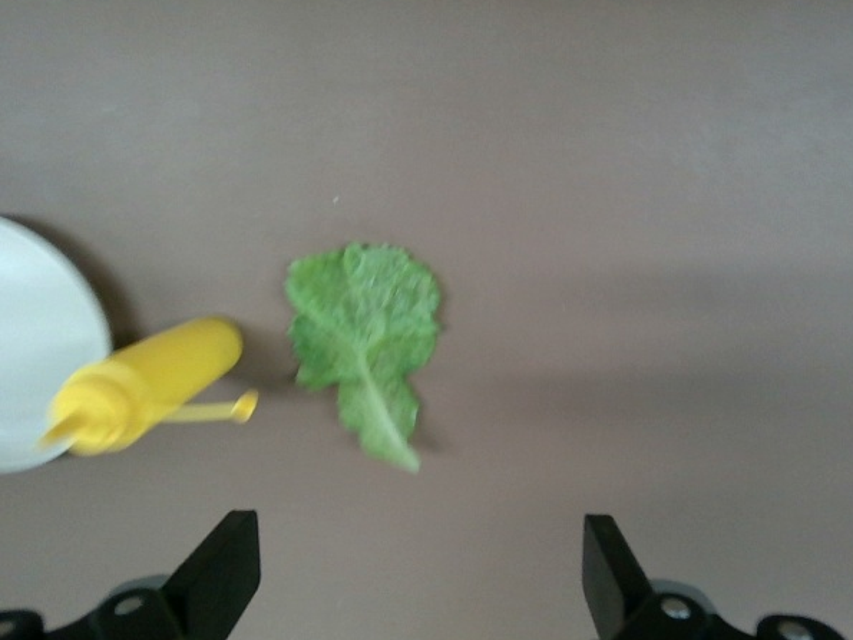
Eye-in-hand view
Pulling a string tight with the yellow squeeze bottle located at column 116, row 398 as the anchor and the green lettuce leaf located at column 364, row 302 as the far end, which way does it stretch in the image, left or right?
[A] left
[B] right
[B]
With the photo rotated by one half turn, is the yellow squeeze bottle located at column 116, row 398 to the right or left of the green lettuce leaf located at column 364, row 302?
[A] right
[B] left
[A]
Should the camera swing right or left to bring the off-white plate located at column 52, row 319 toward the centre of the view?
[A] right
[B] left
[B]
